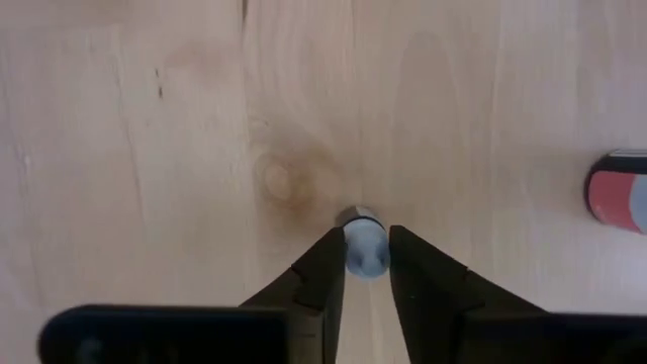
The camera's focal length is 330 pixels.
[request] Of the point at (215, 226) and the point at (399, 299), which one is farther from the camera?
Options: the point at (215, 226) | the point at (399, 299)
[reply] the point at (215, 226)
[request] Tell which is farther away: the point at (620, 76) or the point at (316, 280).
Options: the point at (620, 76) | the point at (316, 280)
[reply] the point at (620, 76)
[request] Give the depth of the point at (175, 299) relative to the camera.
Options: 28 mm | 137 mm | 62 mm
[reply] 137 mm
[request] From where this photo was taken, how far away is the point at (211, 288)?
Options: 138 mm | 223 mm
[reply] 138 mm
